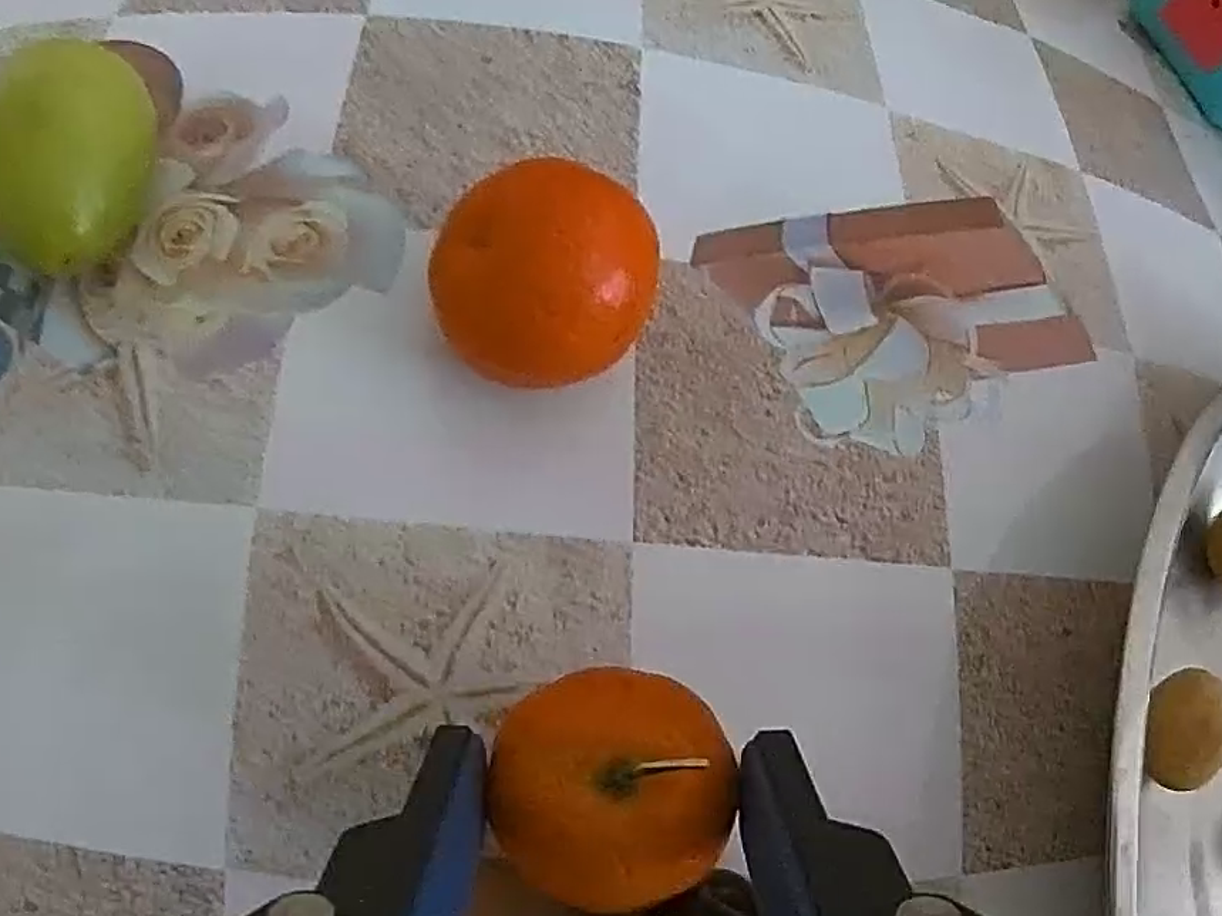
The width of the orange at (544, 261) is four centimetres.
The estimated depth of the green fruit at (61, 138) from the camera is twelve centimetres.
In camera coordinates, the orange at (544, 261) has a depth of thirteen centimetres.
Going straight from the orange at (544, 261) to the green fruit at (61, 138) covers nine centimetres.
